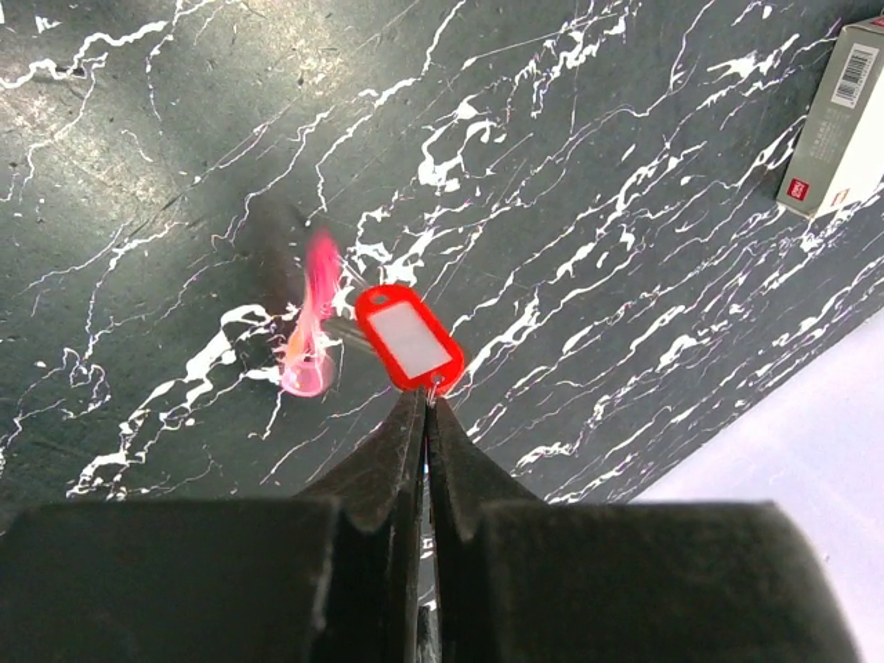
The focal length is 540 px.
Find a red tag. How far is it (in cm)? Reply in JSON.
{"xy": [419, 352], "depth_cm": 16.3}
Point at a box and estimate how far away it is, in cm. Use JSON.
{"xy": [836, 166], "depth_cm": 33.6}
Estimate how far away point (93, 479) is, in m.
0.27
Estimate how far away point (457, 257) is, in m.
0.28
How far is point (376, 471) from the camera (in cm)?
8.9
